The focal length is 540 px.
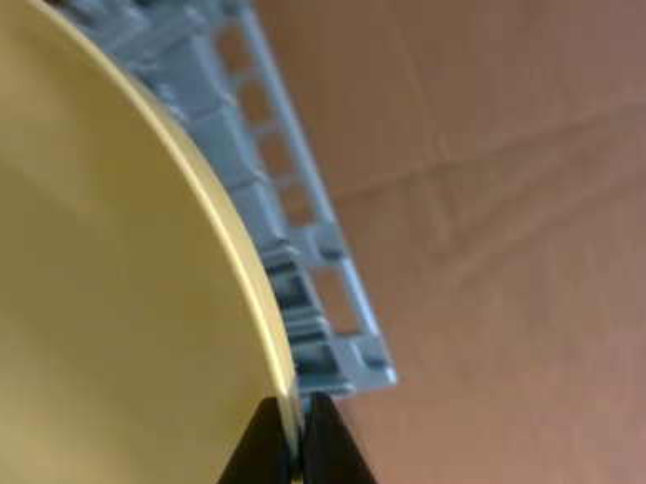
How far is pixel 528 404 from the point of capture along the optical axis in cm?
49.0

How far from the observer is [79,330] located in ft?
0.484

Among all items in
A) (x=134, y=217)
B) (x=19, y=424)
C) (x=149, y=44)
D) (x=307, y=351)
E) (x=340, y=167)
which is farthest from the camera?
(x=340, y=167)

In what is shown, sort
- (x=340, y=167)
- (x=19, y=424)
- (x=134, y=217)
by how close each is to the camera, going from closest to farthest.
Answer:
(x=134, y=217)
(x=19, y=424)
(x=340, y=167)

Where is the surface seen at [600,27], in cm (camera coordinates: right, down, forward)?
(18.4, -14.4, 37.2)

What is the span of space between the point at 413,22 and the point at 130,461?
1.210 feet

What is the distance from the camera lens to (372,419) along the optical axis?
1.842 ft

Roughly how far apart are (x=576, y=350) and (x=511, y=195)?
14.1 cm

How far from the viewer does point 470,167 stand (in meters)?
0.435

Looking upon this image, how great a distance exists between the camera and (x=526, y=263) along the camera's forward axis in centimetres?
44.6

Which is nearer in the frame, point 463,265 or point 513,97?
point 513,97

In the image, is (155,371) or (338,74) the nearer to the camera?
(155,371)

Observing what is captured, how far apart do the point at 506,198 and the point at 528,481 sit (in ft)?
0.913

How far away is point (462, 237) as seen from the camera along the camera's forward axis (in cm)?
45.8

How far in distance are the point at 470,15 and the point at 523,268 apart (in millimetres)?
200

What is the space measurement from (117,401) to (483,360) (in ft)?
1.319

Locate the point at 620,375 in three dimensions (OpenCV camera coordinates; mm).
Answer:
(239, 108, 451)

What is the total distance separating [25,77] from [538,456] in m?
0.519

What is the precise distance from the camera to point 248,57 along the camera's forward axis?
0.382 meters

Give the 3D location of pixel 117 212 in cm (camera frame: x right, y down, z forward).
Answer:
(-5.4, -0.8, 13.7)

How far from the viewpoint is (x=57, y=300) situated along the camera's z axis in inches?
5.84

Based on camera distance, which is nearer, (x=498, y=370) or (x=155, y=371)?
(x=155, y=371)

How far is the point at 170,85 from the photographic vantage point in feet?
1.299
